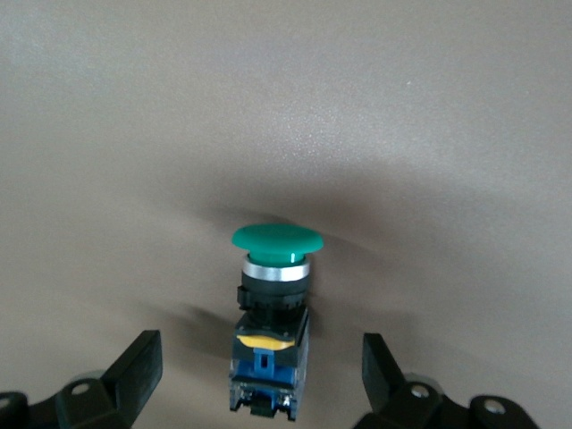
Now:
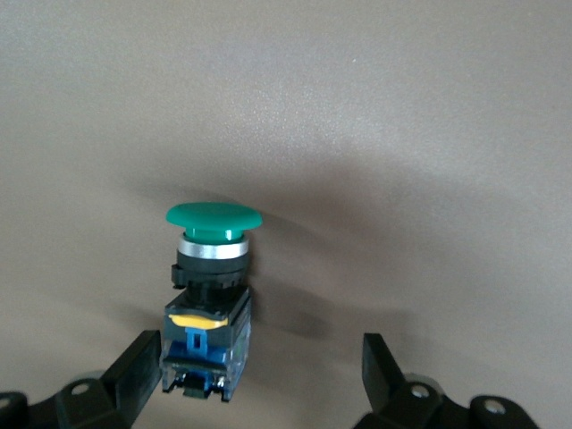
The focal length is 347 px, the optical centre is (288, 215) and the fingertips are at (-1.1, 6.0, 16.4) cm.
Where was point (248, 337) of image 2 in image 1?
[307, 354]
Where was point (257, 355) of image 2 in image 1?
[314, 371]
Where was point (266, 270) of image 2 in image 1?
[322, 288]
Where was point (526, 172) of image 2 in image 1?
out of view
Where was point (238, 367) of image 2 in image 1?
[300, 385]
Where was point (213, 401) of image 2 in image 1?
[278, 419]
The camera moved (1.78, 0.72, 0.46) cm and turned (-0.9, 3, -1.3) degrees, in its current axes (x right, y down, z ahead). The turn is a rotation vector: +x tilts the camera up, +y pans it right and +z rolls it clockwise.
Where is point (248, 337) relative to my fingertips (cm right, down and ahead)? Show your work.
Same point in image 1: (307, 354)
Lens distortion: small
Corrected for the turn = (307, 354) rotated by (0.9, -3, 1.3) degrees = (286, 348)
Disparity in x = 286 − 248 = 38 px
Pixels from centre = 286 − 288 = -2 px
Depth = (focal length × move right − pixels from centre × move ahead) / disparity = (347 × 1.78 − (-2) × 0.46) / 38 = (617.66 − (-0.92)) / 38 = 618.58 / 38 = 16.3 cm
Right of the camera = (x − centre x) × depth / focal length = (248 − 288) × 16.3 / 347 = -1.9 cm
Down from the camera = (y − centre y) × depth / focal length = (337 − 215) × 16.3 / 347 = 5.7 cm
Offset = (right, down, depth) − fingertips = (-1.9, 5.7, 16.3) − (-1.1, 6.0, 16.4) = (-0.8, -0.3, -0.1) cm
Between the fingers? yes
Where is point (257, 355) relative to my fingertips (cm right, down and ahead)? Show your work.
Same point in image 1: (314, 371)
Lens distortion: small
Corrected for the turn = (314, 371) rotated by (0.9, -3, 1.3) degrees = (292, 364)
Disparity in x = 292 − 257 = 35 px
Pixels from centre = 292 − 288 = 4 px
Depth = (focal length × move right − pixels from centre × move ahead) / disparity = (347 × 1.78 − 4 × 0.46) / 35 = (617.66 − 1.84) / 35 = 615.82 / 35 = 17.6 cm
Right of the camera = (x − centre x) × depth / focal length = (257 − 288) × 17.6 / 347 = -1.6 cm
Down from the camera = (y − centre y) × depth / focal length = (355 − 215) × 17.6 / 347 = 7.1 cm
Offset = (right, down, depth) − fingertips = (-1.6, 7.1, 17.6) − (-1.1, 6.0, 16.4) = (-0.5, 1.1, 1.2) cm
Between the fingers? maybe
